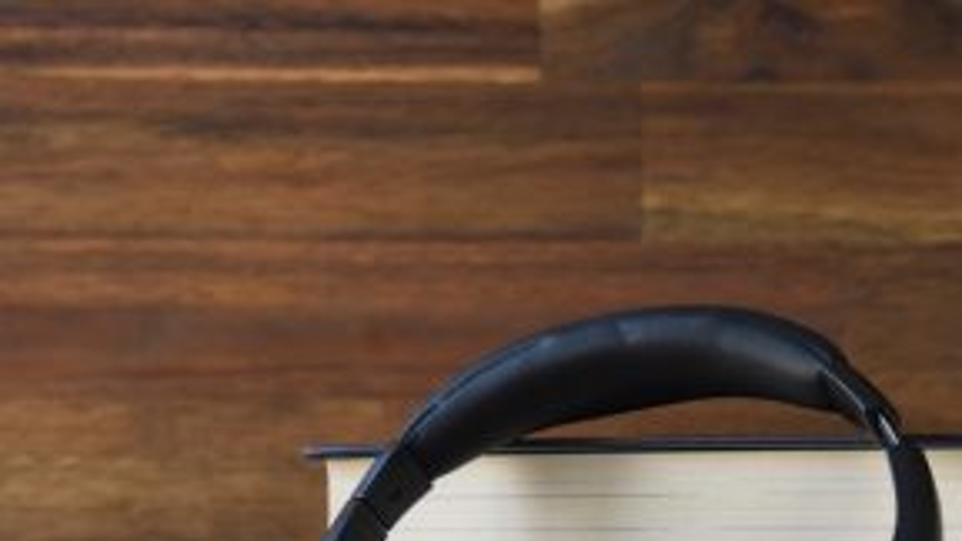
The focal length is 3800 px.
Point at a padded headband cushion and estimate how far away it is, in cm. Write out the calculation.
Pixel: (636, 379)
Edge pixels: (412, 419), (840, 352)
Span in the image = √((840 − 412)² + (419 − 352)²) = 433 px
Physical span ≈ 11.6 cm
Distance = focal length × physical span ÷ span in the image = 3800 × 11.6 ÷ 433 = 101.8 cm
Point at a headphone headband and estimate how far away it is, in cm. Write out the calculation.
Pixel: (622, 389)
Edge pixels: (362, 482), (916, 449)
Span in the image = √((916 − 362)² + (482 − 449)²) = 555 px
Physical span ≈ 14.8 cm
Distance = focal length × physical span ÷ span in the image = 3800 × 14.8 ÷ 555 = 101.3 cm
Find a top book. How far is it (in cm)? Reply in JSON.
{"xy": [850, 512], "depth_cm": 103.5}
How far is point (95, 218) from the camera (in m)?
1.365
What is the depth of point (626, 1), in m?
1.367
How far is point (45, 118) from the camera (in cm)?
136.4
